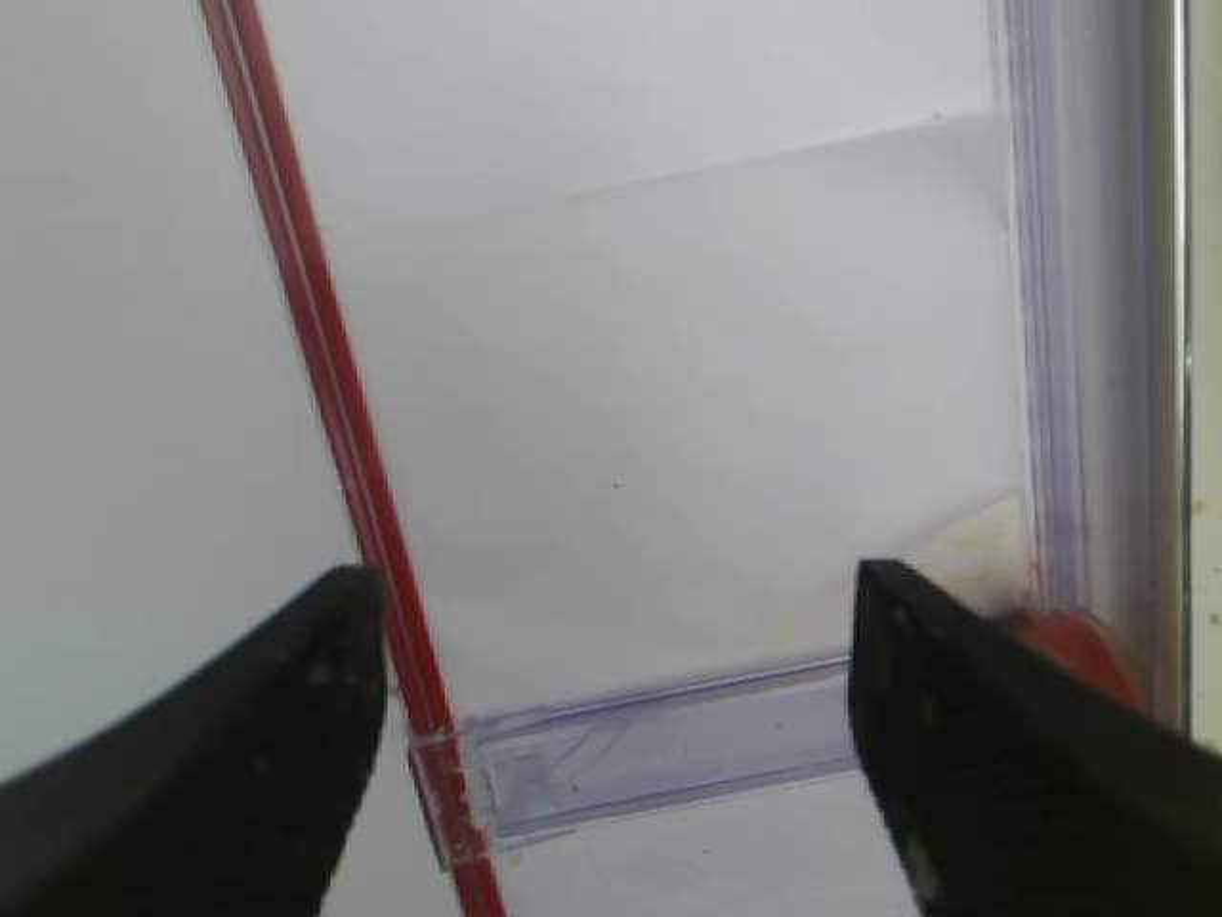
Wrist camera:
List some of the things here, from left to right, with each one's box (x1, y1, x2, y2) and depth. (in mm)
- red strip: [200, 0, 506, 917]; 195 mm
- white paper: [328, 118, 1022, 713]; 223 mm
- clear plastic box: [412, 2, 1186, 850]; 207 mm
- red round object: [1002, 613, 1142, 711]; 217 mm

